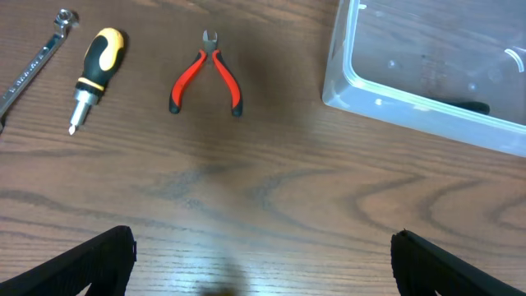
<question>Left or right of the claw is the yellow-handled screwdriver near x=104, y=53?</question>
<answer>Left, that's it.</answer>
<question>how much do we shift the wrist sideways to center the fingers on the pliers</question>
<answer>6.5 centimeters to the left to line up with the pliers.</answer>
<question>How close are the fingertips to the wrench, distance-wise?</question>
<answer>Distance is 34.5 centimeters.</answer>
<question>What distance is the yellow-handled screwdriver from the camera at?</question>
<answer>About 27.6 centimeters.</answer>
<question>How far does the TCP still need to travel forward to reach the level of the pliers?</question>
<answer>The pliers: 27.1 centimeters.</answer>
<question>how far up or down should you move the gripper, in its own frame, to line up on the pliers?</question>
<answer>The pliers are 4.4 centimeters up.</answer>
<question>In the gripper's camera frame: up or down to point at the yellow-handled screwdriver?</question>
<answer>Shift up, then it points at the yellow-handled screwdriver.</answer>
